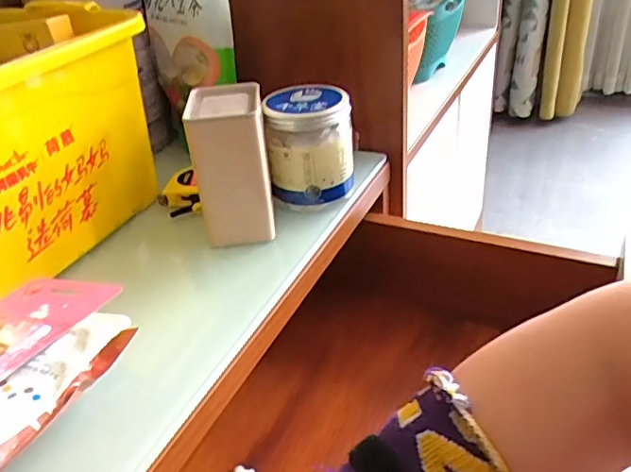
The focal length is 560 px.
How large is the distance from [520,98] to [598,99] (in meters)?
0.245

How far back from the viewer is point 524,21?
135.8 cm

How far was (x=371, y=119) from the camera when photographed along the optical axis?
657mm

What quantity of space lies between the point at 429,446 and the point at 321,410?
0.314 m

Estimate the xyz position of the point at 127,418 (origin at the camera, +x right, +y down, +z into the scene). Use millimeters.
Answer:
(-126, 122, 373)

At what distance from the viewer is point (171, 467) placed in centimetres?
35.3

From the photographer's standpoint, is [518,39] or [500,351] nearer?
[500,351]

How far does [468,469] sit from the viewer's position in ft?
0.855

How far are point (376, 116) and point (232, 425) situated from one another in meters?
0.372

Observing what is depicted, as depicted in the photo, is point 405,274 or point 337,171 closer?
point 337,171

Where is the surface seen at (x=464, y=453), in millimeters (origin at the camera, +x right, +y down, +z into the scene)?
(70, 102, 263)

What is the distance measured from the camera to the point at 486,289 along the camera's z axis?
1.996 ft

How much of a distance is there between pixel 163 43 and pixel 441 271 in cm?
40.1

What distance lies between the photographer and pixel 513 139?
5.724 feet

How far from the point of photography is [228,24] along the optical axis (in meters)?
0.568

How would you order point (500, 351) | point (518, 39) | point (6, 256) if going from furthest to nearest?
1. point (518, 39)
2. point (6, 256)
3. point (500, 351)

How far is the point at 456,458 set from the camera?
26.3cm

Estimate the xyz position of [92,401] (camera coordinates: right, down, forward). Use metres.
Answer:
(-0.146, 0.108, 0.364)

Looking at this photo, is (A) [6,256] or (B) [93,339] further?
(A) [6,256]

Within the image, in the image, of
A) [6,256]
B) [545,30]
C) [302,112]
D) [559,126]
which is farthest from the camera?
[559,126]

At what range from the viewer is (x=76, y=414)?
357 mm

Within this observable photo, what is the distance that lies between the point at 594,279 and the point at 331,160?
28.5 cm
